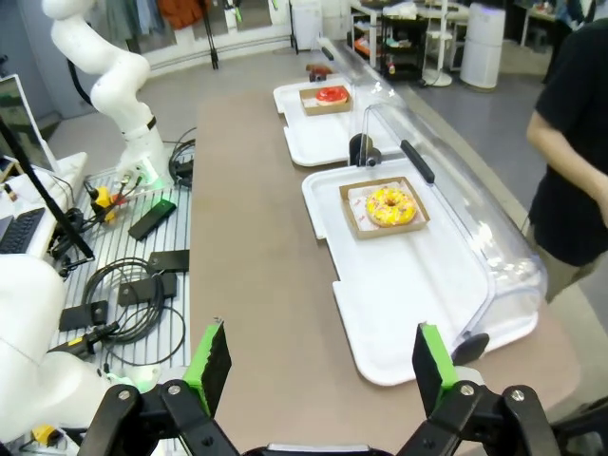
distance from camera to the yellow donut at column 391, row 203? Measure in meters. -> The camera sees the yellow donut at column 391, row 203 at a depth of 0.638 m.
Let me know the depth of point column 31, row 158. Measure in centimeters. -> Looking through the camera, point column 31, row 158 is about 81.8 cm away.
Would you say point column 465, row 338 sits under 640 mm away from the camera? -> Yes.
